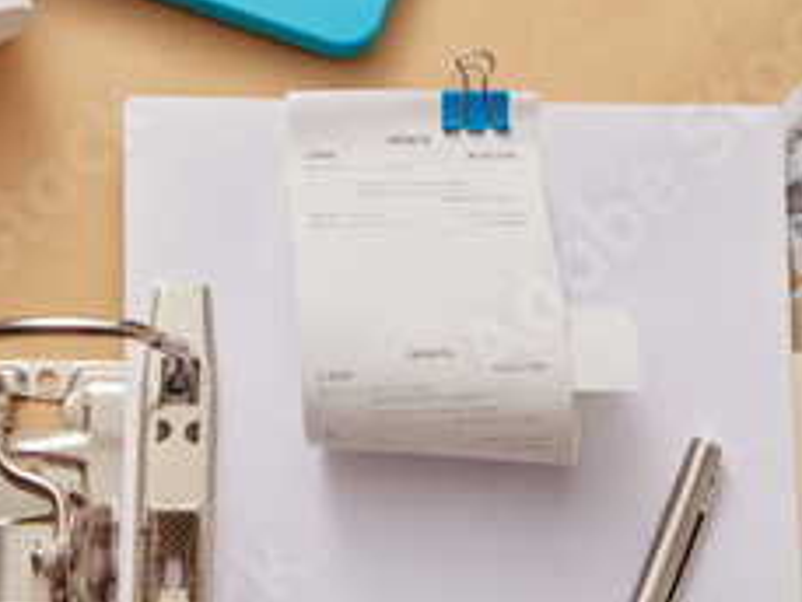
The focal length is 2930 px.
please estimate depth for the pen clip located at <688, 551>
Answer: 63.8 centimetres
Wider than 2.9 centimetres? I mean the printed receipt located at <436, 285>.
Answer: Yep
How far is the printed receipt located at <436, 285> from me, looking through this camera?
Answer: 63.3 centimetres
